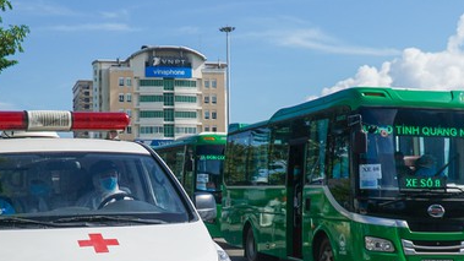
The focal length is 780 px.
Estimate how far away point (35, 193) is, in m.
5.72
